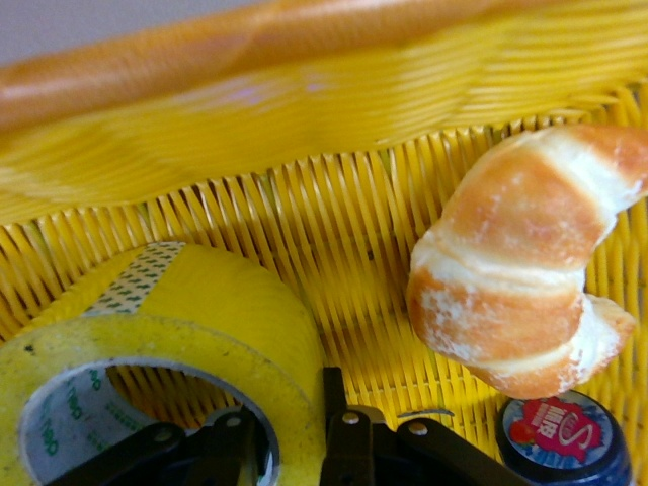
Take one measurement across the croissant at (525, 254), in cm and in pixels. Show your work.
Real size ≈ 8.7 cm
Opposite edges: (513, 396), (537, 132)
Size in pixels = sqrt((537 - 513)^2 + (396 - 132)^2) = 265 px
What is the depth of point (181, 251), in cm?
14.0
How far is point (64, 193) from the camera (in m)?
0.116
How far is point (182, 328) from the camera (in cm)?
10.5
